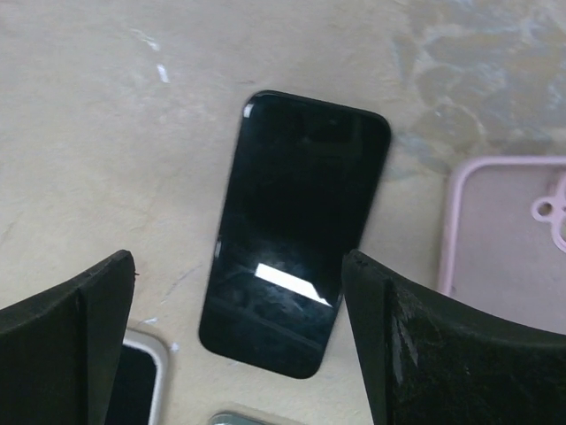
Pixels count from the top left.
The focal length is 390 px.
L/R of the pink rubbery phone case @ column 525, row 251 w.r.t. gripper - Right
the pink rubbery phone case @ column 525, row 251 forward offset from the gripper tips along the gripper's pointing direction - 2.2 centimetres
